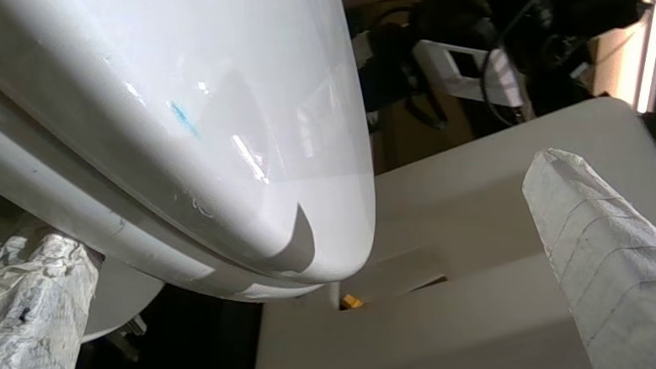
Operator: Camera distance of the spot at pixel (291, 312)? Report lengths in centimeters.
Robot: About 34.1 cm from the camera.
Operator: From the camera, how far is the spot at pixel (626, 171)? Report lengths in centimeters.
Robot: I'd say 30.2 cm.
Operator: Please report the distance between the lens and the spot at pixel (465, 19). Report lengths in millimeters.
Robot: About 566 mm.
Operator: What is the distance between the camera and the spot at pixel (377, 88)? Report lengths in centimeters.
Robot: 62.7 cm or so.
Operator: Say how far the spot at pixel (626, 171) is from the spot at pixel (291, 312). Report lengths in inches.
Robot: They're about 8.0 in apart.
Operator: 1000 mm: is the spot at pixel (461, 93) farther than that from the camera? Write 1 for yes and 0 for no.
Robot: 0
